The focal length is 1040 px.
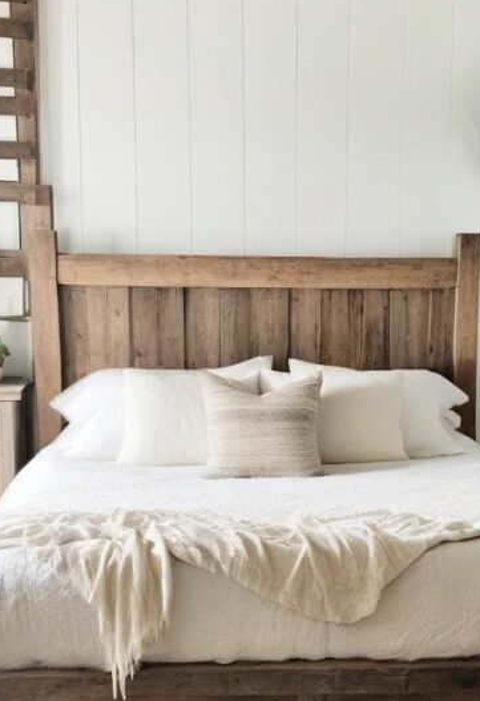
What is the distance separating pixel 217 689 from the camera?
2335 millimetres

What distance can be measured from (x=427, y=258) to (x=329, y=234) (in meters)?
0.42

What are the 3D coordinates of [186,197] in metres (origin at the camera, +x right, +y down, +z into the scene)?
(-0.22, -0.62, 4.35)

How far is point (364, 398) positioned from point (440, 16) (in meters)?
1.70

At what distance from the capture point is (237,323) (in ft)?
14.0

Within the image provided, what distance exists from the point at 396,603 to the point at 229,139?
97.2 inches

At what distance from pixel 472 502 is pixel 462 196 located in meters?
1.81

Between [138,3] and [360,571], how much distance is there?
9.11 feet

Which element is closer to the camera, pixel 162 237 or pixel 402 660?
pixel 402 660

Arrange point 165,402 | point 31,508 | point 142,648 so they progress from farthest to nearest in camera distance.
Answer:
point 165,402, point 31,508, point 142,648

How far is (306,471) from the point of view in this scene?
3.45 metres

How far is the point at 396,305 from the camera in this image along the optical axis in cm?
431

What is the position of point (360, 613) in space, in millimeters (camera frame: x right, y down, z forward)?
(277, 603, 2348)

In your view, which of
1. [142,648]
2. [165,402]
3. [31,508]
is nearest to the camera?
[142,648]

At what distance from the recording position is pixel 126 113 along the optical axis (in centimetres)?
432

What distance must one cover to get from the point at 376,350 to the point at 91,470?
4.51ft

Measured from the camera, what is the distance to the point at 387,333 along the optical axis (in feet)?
14.2

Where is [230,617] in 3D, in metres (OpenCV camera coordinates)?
(-0.02, 0.61, 2.36)

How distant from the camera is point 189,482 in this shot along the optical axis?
3362mm

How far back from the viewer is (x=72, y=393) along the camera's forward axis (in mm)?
4105

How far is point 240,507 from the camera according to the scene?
2.96 metres

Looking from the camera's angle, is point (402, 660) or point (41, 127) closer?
point (402, 660)
